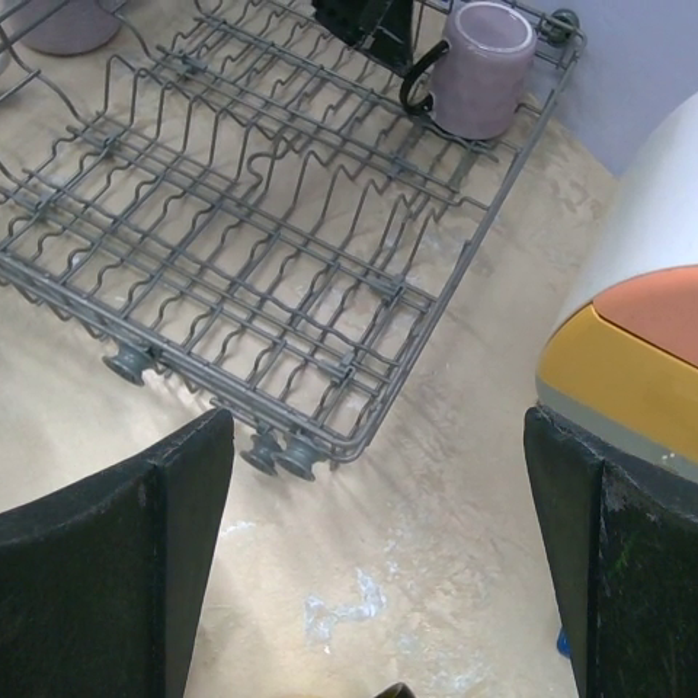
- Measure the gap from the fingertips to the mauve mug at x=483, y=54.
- 42.9 centimeters
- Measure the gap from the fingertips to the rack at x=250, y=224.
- 38.5 centimeters
